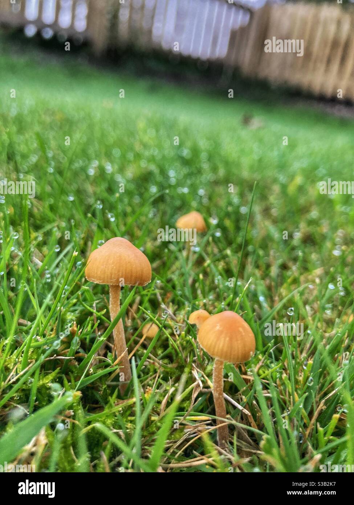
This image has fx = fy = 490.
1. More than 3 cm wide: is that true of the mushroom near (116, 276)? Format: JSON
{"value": false}
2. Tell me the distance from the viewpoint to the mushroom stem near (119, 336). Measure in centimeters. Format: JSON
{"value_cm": 15.5}
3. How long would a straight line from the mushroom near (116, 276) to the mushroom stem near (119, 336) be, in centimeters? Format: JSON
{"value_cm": 2.0}
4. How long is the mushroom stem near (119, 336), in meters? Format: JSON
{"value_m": 0.034}
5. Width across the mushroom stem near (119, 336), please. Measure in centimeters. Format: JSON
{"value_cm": 0.4}
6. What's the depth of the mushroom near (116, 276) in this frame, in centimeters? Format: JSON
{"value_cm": 15.0}
